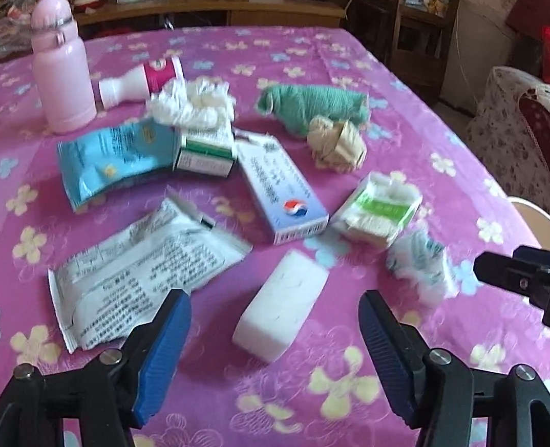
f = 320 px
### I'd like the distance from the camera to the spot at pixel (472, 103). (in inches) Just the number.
55.5

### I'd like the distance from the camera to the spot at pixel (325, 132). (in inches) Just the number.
11.2

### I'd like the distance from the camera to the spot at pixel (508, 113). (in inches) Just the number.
28.5

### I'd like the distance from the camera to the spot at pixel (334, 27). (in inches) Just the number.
50.0

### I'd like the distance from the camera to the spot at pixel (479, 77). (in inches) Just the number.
51.6

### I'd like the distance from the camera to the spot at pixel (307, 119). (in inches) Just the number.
12.1

